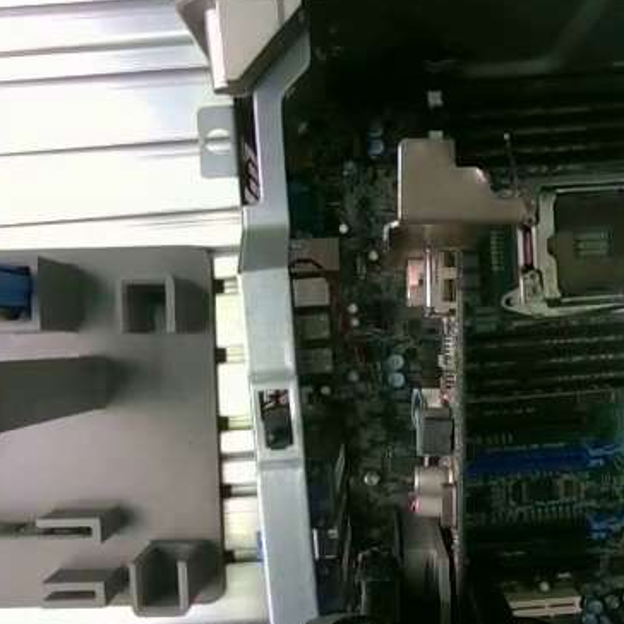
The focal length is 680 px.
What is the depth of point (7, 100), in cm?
37.8
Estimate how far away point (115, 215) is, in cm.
38.3
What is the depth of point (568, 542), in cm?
38.1
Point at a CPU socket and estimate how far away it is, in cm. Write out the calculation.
Position in the image: (594, 251)
Opposite edges: (586, 177), (596, 312)
Size in pixels = sqrt((596 - 586)**2 + (312 - 177)**2) = 135 px
True size ~ 7.3 cm
Distance = focal length * true size / size in pixels = 680 * 7.3 / 135 = 36.8 cm
